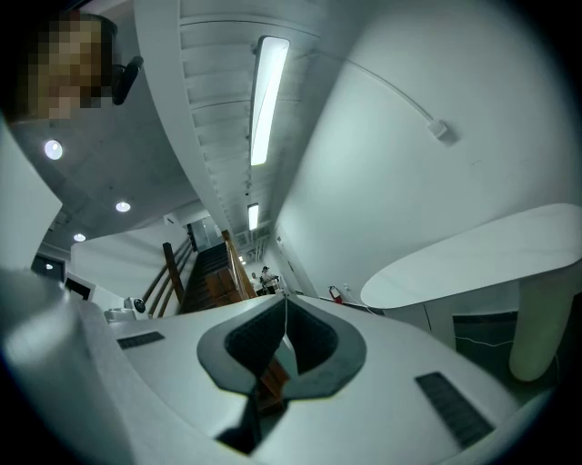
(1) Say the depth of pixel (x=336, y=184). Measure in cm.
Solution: approx. 137cm
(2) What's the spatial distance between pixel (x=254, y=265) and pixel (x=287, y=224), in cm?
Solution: approx. 298cm
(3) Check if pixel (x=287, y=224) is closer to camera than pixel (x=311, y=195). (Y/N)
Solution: N
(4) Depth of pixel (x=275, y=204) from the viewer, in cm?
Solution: approx. 318cm
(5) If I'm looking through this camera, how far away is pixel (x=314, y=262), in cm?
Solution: approx. 254cm
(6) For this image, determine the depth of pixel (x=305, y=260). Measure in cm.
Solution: approx. 290cm
